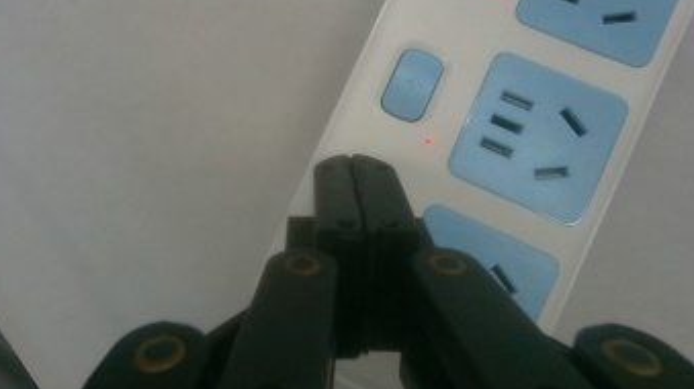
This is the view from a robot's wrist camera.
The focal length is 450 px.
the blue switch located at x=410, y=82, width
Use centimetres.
1.2 centimeters.
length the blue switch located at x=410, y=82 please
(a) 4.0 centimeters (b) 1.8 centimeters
b
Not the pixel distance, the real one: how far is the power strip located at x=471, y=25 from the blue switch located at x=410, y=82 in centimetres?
2.1 centimeters.
